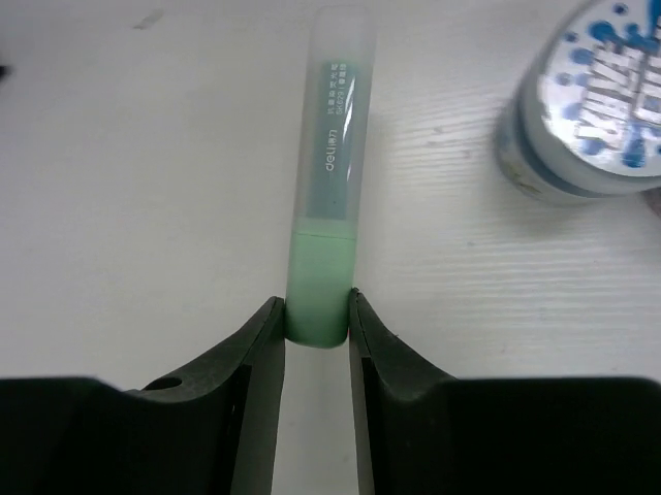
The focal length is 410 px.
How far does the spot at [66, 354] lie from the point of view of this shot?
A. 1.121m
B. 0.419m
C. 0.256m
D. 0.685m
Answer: C
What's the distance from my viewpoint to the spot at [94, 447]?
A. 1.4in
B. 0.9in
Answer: A
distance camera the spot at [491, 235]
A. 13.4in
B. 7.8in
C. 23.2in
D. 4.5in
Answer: B
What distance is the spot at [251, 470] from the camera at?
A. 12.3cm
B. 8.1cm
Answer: B
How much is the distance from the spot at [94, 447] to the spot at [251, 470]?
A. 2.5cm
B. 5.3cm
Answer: B
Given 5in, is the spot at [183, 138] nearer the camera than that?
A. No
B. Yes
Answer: A
